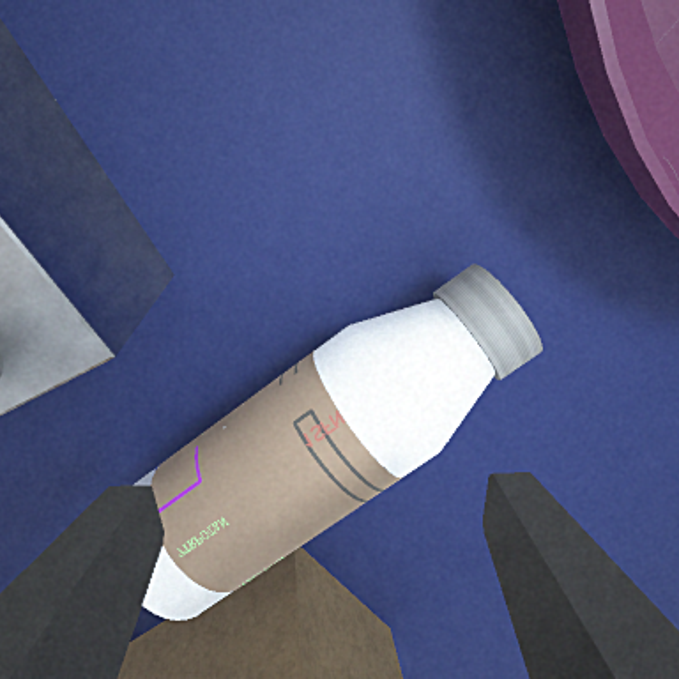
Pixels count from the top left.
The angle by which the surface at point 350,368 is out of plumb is 30 degrees.
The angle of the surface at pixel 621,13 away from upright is 68 degrees.
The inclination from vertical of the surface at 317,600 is 0 degrees.
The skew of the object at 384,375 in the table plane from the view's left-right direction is 36 degrees.
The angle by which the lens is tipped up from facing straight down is 25 degrees.
